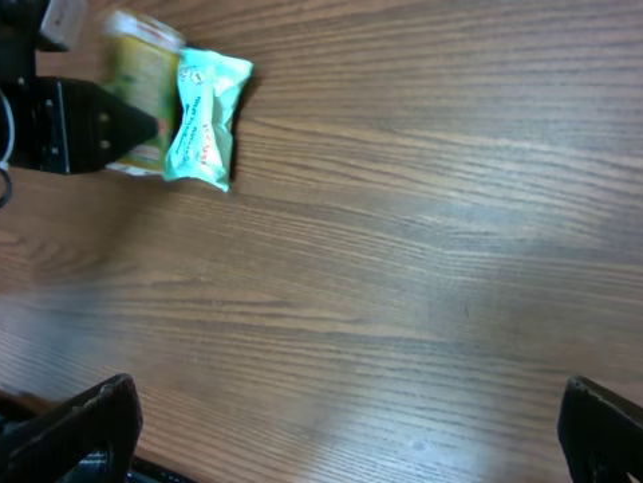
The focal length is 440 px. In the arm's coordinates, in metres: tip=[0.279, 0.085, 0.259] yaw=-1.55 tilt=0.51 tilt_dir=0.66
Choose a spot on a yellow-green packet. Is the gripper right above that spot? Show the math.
Yellow-green packet: pixel (144, 44)
Going straight down, the gripper lands at: (454, 274)
Offset right in the picture ≈ -0.263 m
Offset up in the picture ≈ 0.198 m
Picture right, in the arm's axes = (cos(yaw), sin(yaw)) = (cos(-1.55), sin(-1.55)) = (0.021, -1.000)
Picture up, in the arm's axes = (-sin(yaw), cos(yaw)) = (1.000, 0.021)
Move = offset right × picture right + offset up × picture up = -0.263 × (0.021, -1.000) + 0.198 × (1.000, 0.021) = (0.192, 0.267) m
Target = tip + move = (0.279, 0.085) + (0.192, 0.267) = (0.471, 0.352) m
Distance to move = √(0.192² + 0.267²) = 0.329 m
Lined up (within 0.02 m)? 0.329 ≥ 0.02, so no
